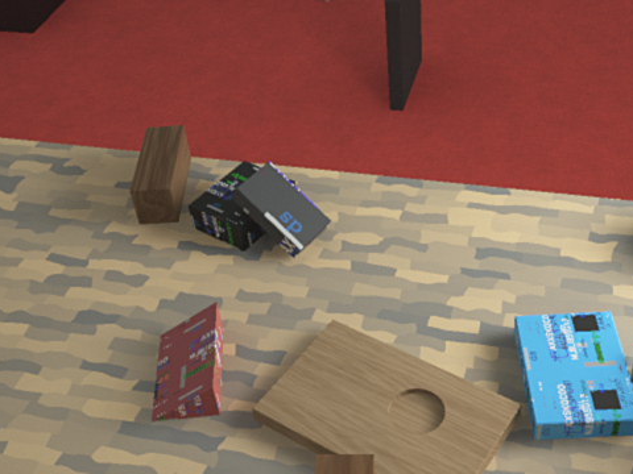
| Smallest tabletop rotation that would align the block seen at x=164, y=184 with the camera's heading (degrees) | 6 |
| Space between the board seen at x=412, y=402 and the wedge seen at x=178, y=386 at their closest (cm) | 2.5 |
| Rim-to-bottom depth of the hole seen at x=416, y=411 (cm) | 0.5 |
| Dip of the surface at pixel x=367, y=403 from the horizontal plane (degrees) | 0 |
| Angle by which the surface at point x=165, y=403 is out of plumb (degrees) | 58 |
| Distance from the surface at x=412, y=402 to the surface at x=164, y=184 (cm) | 29.3 |
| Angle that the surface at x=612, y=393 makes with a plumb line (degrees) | 90 |
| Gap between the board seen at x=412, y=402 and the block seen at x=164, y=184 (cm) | 19.1 |
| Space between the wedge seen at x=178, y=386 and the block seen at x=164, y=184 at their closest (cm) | 13.1 |
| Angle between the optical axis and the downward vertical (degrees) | 49 |
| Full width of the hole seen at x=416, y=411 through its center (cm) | 3.8 |
